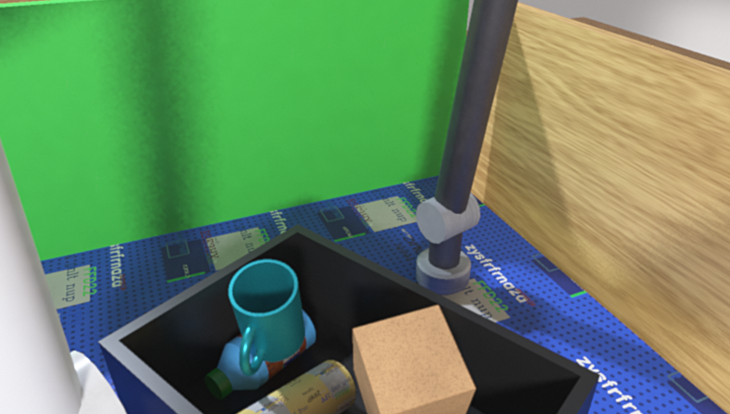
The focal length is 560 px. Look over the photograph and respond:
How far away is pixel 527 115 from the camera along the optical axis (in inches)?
35.76

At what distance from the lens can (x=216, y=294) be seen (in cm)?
61.0

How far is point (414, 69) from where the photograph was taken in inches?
36.33

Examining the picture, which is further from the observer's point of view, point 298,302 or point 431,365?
point 298,302

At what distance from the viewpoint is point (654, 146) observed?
0.69 m

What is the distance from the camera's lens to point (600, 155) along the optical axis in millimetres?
777

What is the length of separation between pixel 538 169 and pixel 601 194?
140 mm

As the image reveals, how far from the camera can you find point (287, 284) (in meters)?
0.58

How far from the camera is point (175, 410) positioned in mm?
459

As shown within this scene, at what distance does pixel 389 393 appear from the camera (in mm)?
449

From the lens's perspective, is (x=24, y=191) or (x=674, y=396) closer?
(x=674, y=396)

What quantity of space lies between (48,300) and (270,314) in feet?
0.78

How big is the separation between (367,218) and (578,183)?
1.098 feet

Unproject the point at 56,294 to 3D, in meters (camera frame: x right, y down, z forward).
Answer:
(-0.422, 0.119, 0.768)

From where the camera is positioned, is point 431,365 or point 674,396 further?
point 674,396

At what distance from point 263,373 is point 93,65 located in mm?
459

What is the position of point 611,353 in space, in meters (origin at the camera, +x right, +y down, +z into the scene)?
(0.298, 0.177, 0.669)
